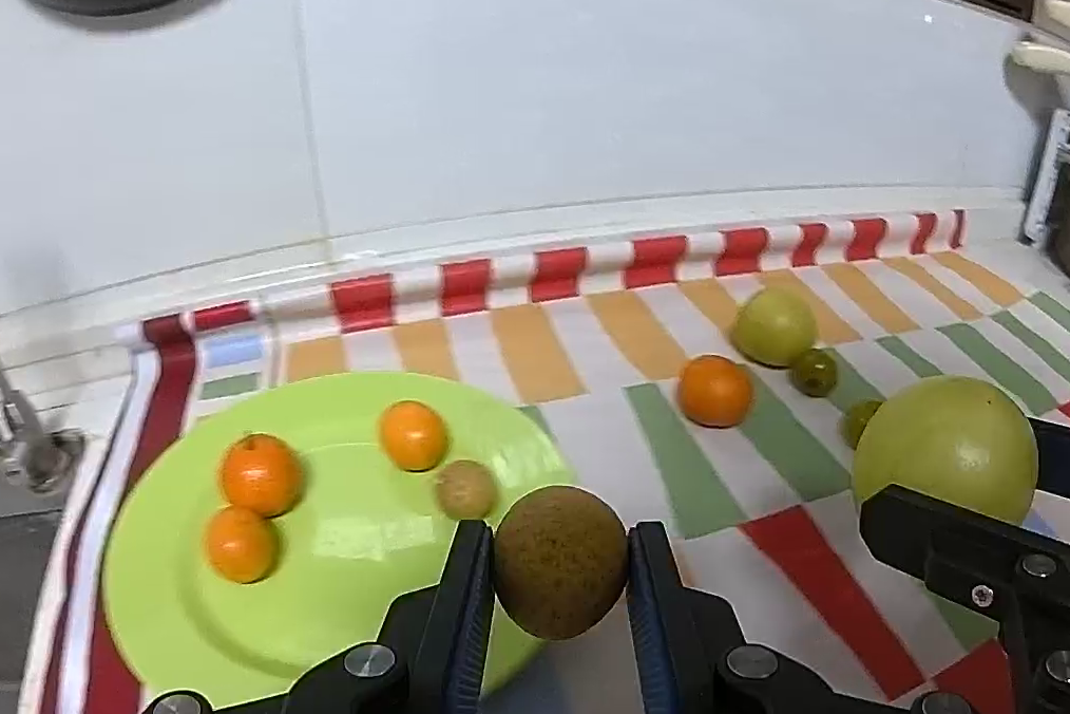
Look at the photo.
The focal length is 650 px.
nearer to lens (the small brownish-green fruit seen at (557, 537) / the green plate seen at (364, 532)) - The small brownish-green fruit
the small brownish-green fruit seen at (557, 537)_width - 23 millimeters
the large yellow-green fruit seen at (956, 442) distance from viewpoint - 128 millimeters
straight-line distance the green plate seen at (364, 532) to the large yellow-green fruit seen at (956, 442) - 243 millimeters
